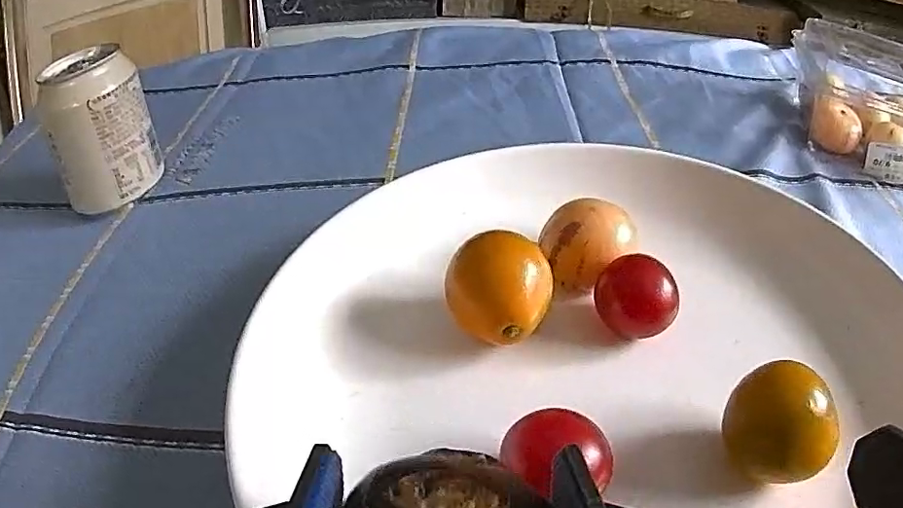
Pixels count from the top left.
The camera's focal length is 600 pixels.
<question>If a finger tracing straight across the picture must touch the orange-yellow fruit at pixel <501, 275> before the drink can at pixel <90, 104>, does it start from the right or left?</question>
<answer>Right.</answer>
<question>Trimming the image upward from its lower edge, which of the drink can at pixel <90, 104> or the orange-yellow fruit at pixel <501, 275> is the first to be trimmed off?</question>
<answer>The orange-yellow fruit.</answer>
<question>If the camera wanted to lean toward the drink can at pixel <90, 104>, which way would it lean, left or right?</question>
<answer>Left.</answer>
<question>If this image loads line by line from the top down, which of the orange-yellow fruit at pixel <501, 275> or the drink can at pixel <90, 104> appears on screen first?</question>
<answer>The drink can.</answer>
